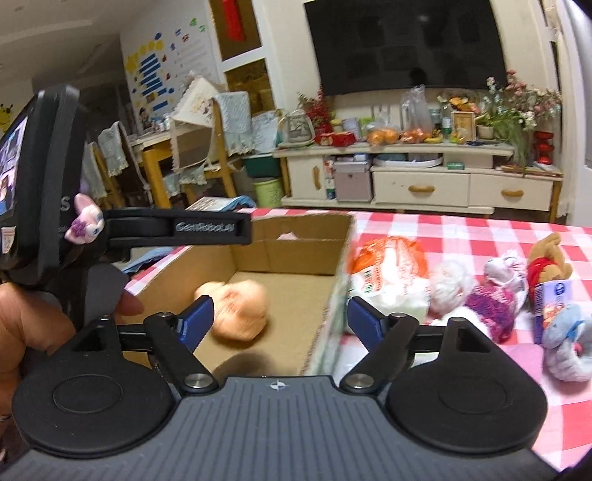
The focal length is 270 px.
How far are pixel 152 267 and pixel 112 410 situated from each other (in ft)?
1.84

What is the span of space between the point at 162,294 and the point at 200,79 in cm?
161.6

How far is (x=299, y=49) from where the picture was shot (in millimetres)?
1503

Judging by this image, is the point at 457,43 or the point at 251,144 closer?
the point at 457,43

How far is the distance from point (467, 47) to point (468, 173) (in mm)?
726

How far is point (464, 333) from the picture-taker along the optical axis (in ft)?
0.24

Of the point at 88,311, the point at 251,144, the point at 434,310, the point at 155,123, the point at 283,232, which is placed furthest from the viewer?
the point at 155,123

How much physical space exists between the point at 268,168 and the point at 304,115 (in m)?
0.42

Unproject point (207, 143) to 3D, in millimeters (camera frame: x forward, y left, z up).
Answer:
(1691, 470, 595)

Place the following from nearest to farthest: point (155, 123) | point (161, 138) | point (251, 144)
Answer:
point (161, 138)
point (251, 144)
point (155, 123)

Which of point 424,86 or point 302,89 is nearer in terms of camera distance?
point 424,86

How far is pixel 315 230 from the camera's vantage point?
1.252 ft

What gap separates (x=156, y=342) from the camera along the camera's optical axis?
0.07 metres

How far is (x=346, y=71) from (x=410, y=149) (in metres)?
0.63

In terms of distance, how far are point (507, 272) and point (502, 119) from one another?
1.32 metres

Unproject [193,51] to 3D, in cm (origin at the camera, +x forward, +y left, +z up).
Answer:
(190.4, 73.9, 156.8)

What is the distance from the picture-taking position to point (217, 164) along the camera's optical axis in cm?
178.9

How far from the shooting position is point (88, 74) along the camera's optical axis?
9.298 ft

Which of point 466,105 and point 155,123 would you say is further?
point 155,123

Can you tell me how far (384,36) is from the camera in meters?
1.18

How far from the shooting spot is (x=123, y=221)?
0.347ft

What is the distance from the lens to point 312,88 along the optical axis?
1.60 metres

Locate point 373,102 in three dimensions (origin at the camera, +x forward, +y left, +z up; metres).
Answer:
(1.449, -0.562, 0.789)
